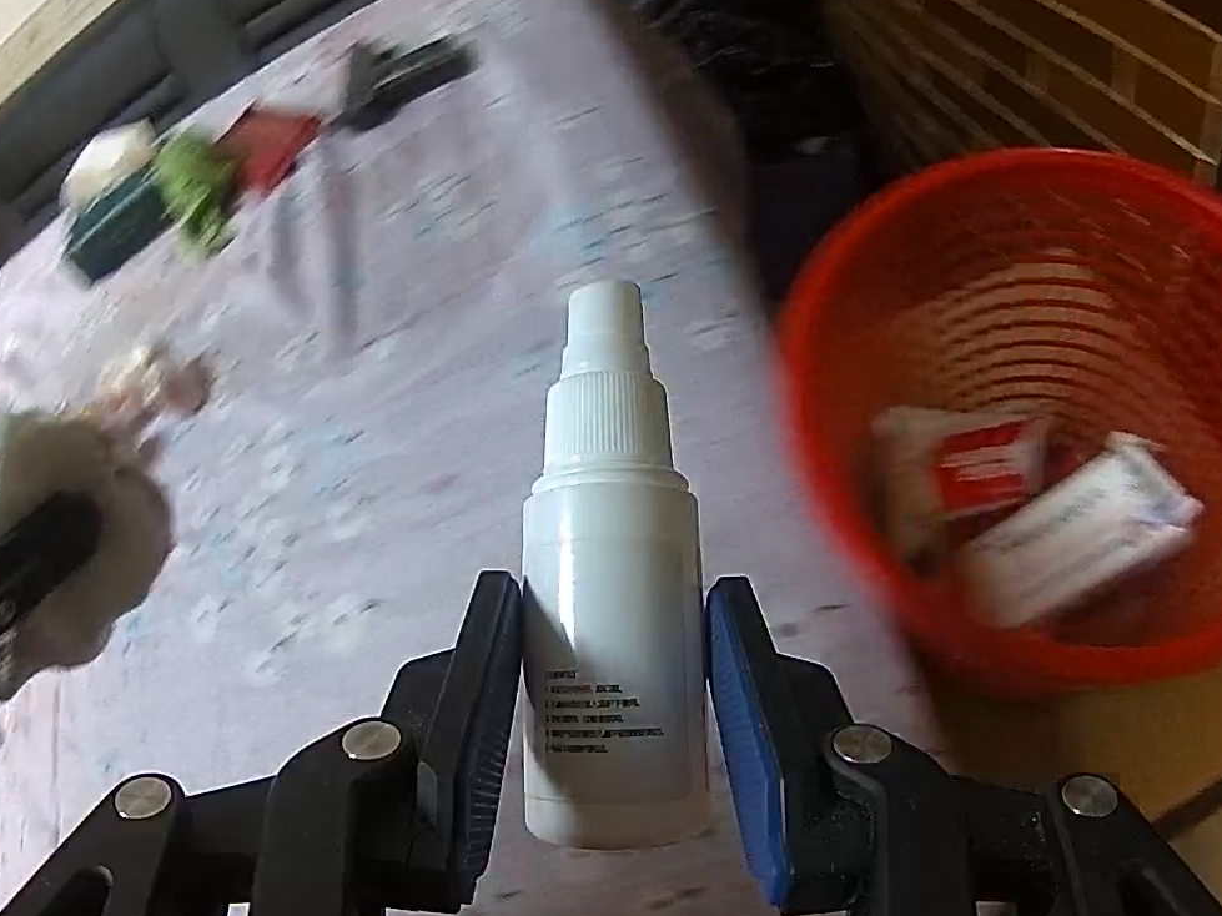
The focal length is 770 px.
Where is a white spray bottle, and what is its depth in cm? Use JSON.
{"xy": [617, 765], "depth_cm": 10.0}
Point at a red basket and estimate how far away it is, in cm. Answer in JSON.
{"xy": [956, 297], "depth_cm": 30.4}
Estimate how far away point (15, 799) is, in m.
0.31
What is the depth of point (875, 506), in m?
0.30
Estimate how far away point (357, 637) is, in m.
0.30
